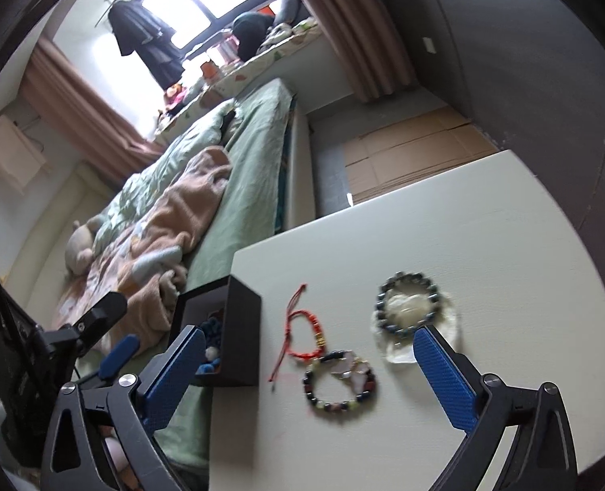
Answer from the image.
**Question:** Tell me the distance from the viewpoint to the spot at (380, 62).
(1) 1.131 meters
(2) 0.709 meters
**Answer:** (1)

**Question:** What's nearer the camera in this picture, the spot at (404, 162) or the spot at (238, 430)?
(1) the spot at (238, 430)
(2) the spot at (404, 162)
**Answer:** (1)

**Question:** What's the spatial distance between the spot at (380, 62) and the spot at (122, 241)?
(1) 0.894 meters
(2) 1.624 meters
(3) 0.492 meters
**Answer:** (2)

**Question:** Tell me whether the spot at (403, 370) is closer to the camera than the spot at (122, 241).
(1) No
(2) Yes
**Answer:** (2)

